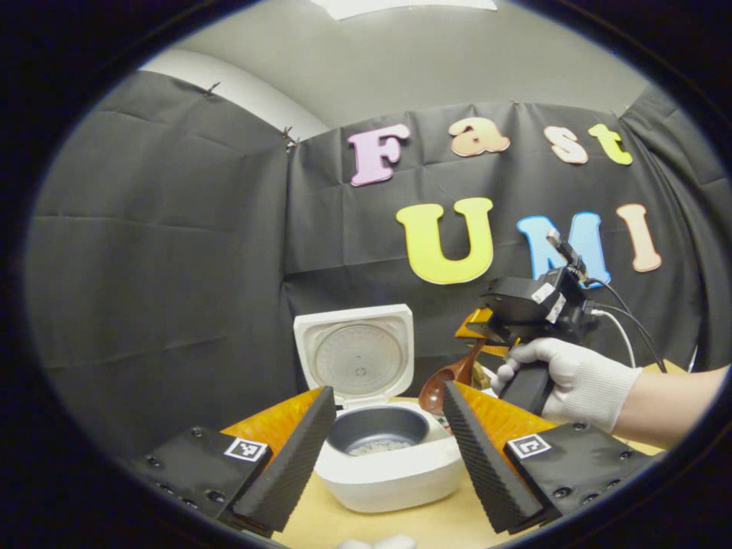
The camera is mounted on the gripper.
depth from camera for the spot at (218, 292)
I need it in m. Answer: I'd estimate 0.727 m.
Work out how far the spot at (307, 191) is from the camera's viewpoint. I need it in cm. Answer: It's roughly 107.1 cm from the lens.
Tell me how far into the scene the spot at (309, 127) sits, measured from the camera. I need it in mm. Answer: 2198 mm, roughly.
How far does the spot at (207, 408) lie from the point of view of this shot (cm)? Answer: Estimated at 55.5 cm.
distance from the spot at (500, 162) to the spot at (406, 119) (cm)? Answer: It's about 53.2 cm.
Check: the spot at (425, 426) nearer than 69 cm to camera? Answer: yes
